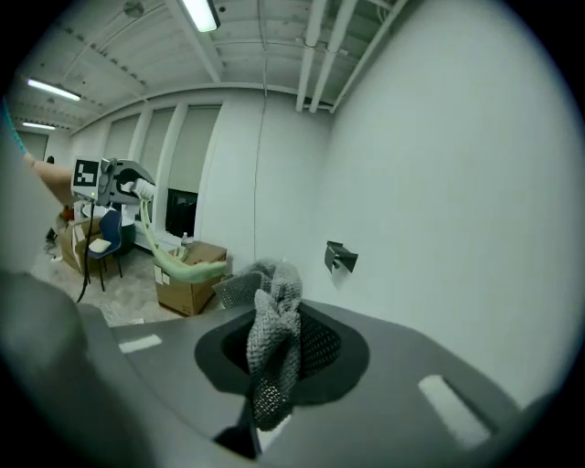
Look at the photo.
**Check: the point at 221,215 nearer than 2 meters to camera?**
yes

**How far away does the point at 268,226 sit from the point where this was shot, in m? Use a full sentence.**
In this image, the depth of the point at 268,226 is roughly 1.740 meters.

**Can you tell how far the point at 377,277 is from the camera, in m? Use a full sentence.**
The point at 377,277 sits 0.434 meters from the camera.

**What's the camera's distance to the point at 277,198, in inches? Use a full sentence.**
Along the camera's viewing axis, the point at 277,198 is 66.1 inches out.

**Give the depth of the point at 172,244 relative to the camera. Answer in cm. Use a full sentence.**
Looking through the camera, the point at 172,244 is about 173.9 centimeters away.

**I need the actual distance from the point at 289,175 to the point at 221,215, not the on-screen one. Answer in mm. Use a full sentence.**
Between the point at 289,175 and the point at 221,215, the distance is 1012 millimeters.

